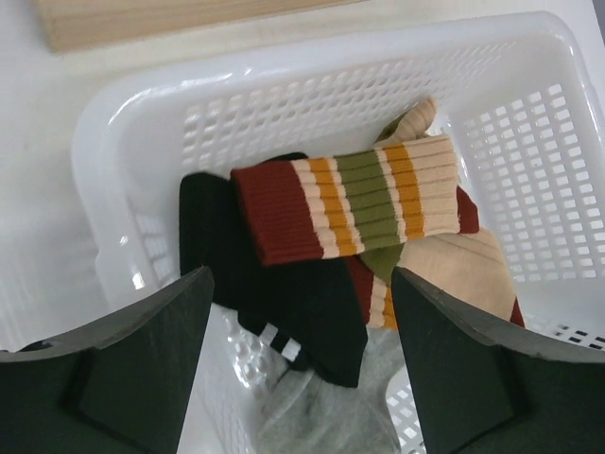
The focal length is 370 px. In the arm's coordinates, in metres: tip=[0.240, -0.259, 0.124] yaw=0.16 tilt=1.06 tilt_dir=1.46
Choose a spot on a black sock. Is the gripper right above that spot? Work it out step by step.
Black sock: pixel (285, 303)
Where the gripper would land: (235, 282)
Error right in the picture ≈ 0.029 m
Error up in the picture ≈ -0.013 m
Picture right, in the arm's axes = (cos(yaw), sin(yaw)) = (cos(0.16), sin(0.16)) = (0.987, 0.159)
Picture up, in the arm's axes = (-sin(yaw), cos(yaw)) = (-0.159, 0.987)
Move = error right × picture right + error up × picture up = 0.029 × (0.987, 0.159) + (-0.013) × (-0.159, 0.987) = (0.031, -0.008) m
Target = tip + move = (0.240, -0.259) + (0.031, -0.008) = (0.271, -0.267) m
Distance to move = √(0.031² + (-0.008)²) = 0.032 m
Lined up (within 0.02 m)? 0.032 ≥ 0.02, so no
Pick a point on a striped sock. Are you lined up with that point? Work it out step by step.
Striped sock: pixel (350, 208)
Where the gripper would land: (235, 282)
Error right in the picture ≈ 0.076 m
Error up in the picture ≈ 0.048 m
Picture right, in the arm's axes = (cos(yaw), sin(yaw)) = (cos(0.16), sin(0.16)) = (0.987, 0.159)
Picture up, in the arm's axes = (-sin(yaw), cos(yaw)) = (-0.159, 0.987)
Move = error right × picture right + error up × picture up = 0.076 × (0.987, 0.159) + 0.048 × (-0.159, 0.987) = (0.067, 0.059) m
Target = tip + move = (0.240, -0.259) + (0.067, 0.059) = (0.307, -0.200) m
Distance to move = √(0.067² + 0.059²) = 0.089 m
Lined up (within 0.02 m)? 0.089 ≥ 0.02, so no
